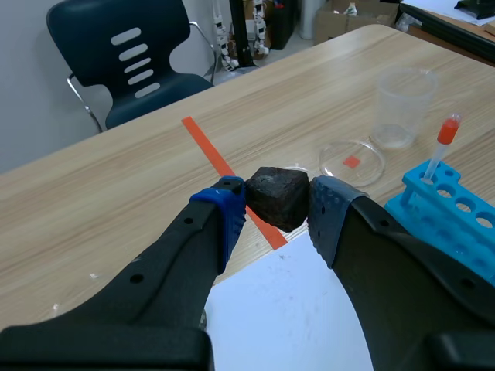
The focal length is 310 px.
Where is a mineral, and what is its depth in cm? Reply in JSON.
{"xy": [273, 192], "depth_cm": 13.1}
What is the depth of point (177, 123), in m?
0.56
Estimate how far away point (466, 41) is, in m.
0.88
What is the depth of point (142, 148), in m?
0.52
